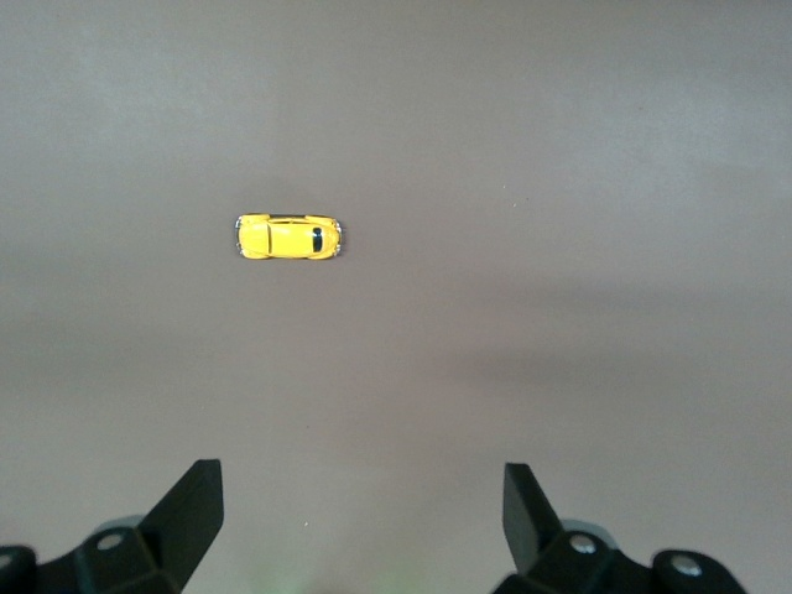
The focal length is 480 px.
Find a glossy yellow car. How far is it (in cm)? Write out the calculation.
Position in the image: (265, 235)
Edge pixels: (236, 236), (342, 236)
Size in pixels = 342 - 236 = 106 px
Real size ≈ 11.0 cm
Depth = focal length × real size / size in pixels = 480 × 11.0 / 106 = 49.8 cm
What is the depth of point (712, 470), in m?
0.613
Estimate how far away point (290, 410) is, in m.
0.577
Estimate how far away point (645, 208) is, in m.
0.534
